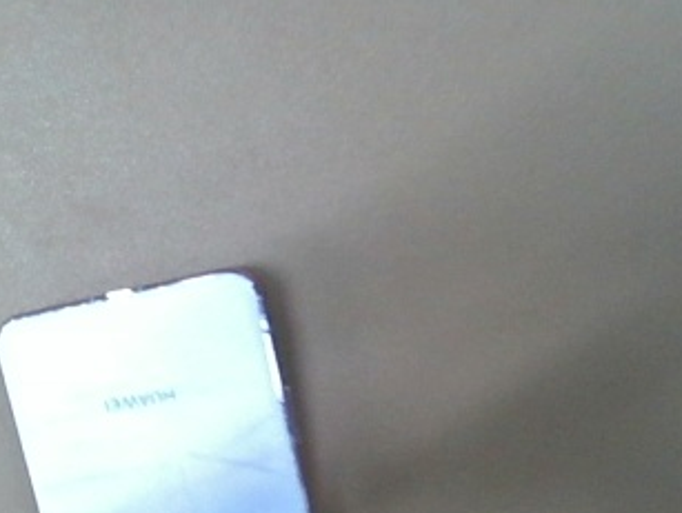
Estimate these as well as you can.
<question>If you stretched a string from pixel (356, 54) straight to pixel (534, 165), how long would it be, in m? Number only.</question>
<answer>0.057</answer>
<question>Pixel (494, 458) is how far from pixel (380, 134), in m? Number only.</question>
<answer>0.096</answer>
<question>What's the distance between pixel (249, 431) and pixel (209, 447), in m? Number only.</question>
<answer>0.012</answer>
<question>Give the depth of pixel (494, 458) relative to the camera. I need it in m. Number only.</question>
<answer>0.245</answer>
<question>i need the depth for pixel (209, 447)
I need it in m. Number only.</question>
<answer>0.225</answer>
<question>please estimate depth for pixel (534, 165)
I need it in m. Number only.</question>
<answer>0.244</answer>
<question>Camera-to-pixel (356, 54) range, in m? Number only.</question>
<answer>0.241</answer>
